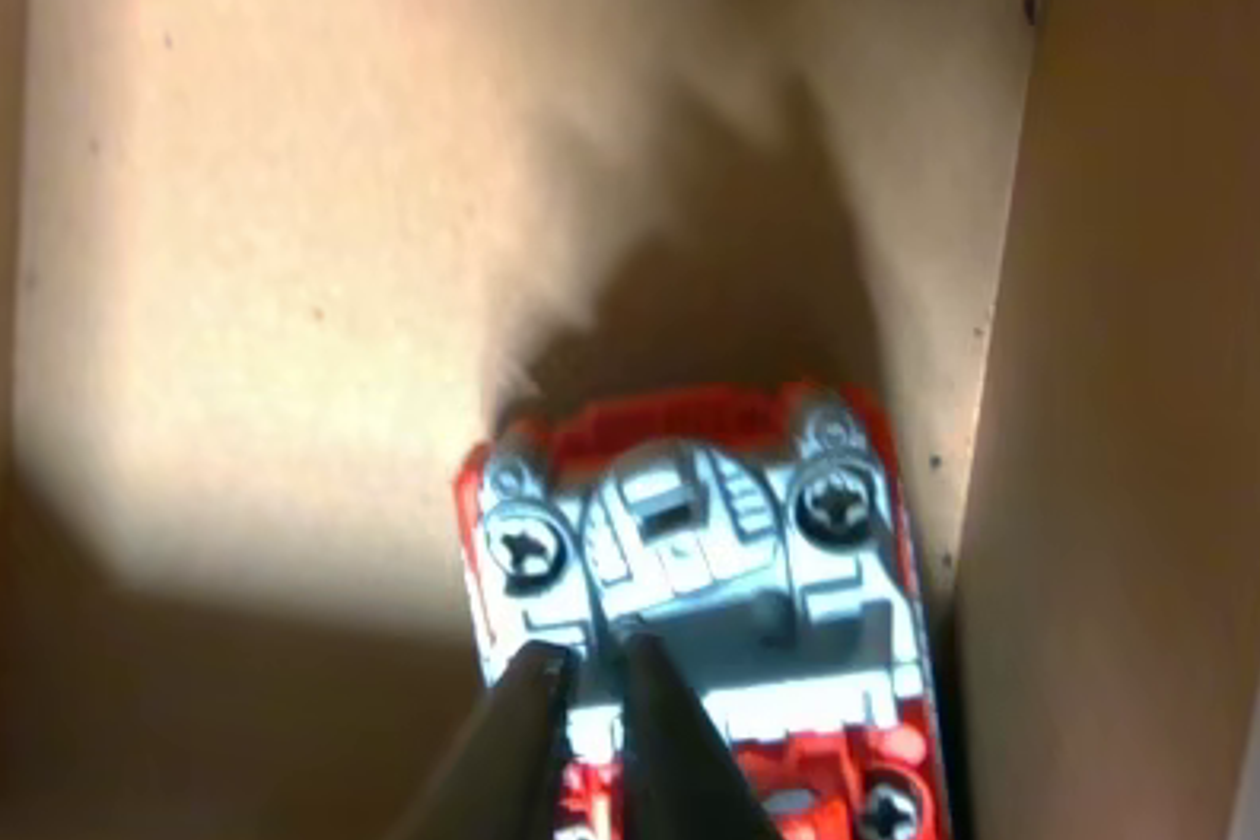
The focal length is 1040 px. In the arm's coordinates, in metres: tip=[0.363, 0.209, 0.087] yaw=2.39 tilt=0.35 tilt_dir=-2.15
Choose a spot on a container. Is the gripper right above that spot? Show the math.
Container: pixel (221, 125)
Going straight down, the gripper lands at: (608, 585)
Error right in the picture ≈ -0.073 m
Error up in the picture ≈ 0.067 m
Picture right, in the arm's axes = (cos(yaw), sin(yaw)) = (cos(2.39), sin(2.39)) = (-0.731, 0.683)
Picture up, in the arm's axes = (-sin(yaw), cos(yaw)) = (-0.683, -0.731)
Move = error right * picture right + error up * picture up = -0.073 * (-0.731, 0.683) + 0.067 * (-0.683, -0.731) = (0.008, -0.099) m
Target = tip + move = (0.363, 0.209) + (0.008, -0.099) = (0.371, 0.110) m
Length of the move = sqrt(0.008^2 + (-0.099)^2) = 0.099 m
Lined up (within 0.02 m)? 0.099 >= 0.02, so no
